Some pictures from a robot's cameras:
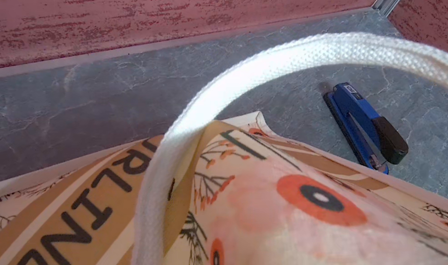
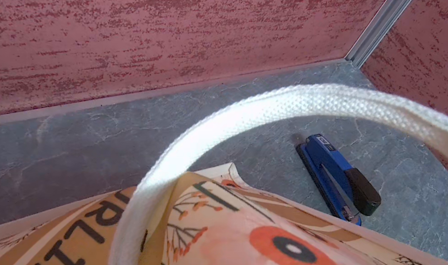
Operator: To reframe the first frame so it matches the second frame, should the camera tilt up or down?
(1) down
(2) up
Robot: 2
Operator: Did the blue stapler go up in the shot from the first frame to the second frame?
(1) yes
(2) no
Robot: 2
